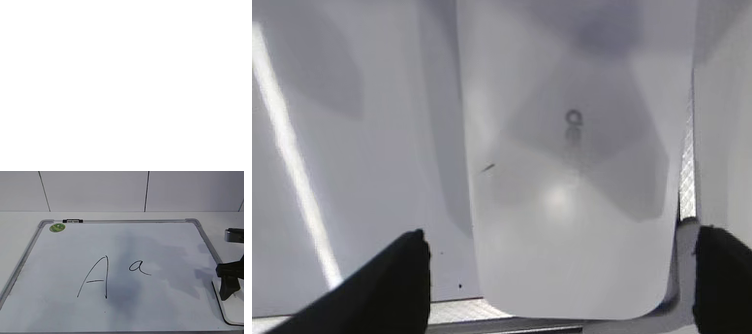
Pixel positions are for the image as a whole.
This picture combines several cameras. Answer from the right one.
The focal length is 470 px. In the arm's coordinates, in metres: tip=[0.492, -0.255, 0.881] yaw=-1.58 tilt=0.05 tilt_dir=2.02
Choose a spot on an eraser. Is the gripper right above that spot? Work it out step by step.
Eraser: at (572, 158)
Spot straight below the gripper: (561, 212)
Gap right in the picture: about 0.003 m
Gap up in the picture: about 0.018 m
Picture right, in the arm's axes = (cos(yaw), sin(yaw)) = (cos(-1.58), sin(-1.58)) = (-0.009, -1.000)
Picture up, in the arm's axes = (-sin(yaw), cos(yaw)) = (1.000, -0.009)
Move = gap right * picture right + gap up * picture up = 0.003 * (-0.009, -1.000) + 0.018 * (1.000, -0.009) = (0.018, -0.003) m
Target = tip + move = (0.492, -0.255) + (0.018, -0.003) = (0.510, -0.258) m
Distance to move = sqrt(0.018^2 + (-0.003)^2) = 0.018 m
Lined up (within 0.02 m)? 0.018 < 0.02, so yes
